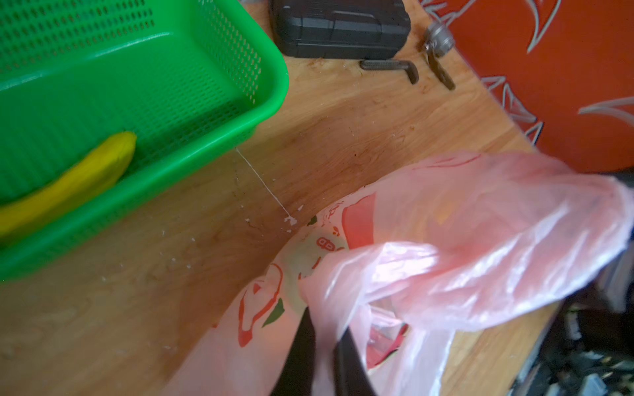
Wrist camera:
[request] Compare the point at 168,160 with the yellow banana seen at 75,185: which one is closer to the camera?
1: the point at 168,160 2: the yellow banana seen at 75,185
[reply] 1
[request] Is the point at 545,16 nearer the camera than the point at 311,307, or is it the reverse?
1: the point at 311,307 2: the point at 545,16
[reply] 1
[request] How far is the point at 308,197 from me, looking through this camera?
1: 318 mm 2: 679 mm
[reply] 1
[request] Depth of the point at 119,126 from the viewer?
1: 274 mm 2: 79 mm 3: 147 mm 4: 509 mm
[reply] 1
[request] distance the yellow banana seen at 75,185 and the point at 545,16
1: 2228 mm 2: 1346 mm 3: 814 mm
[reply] 3
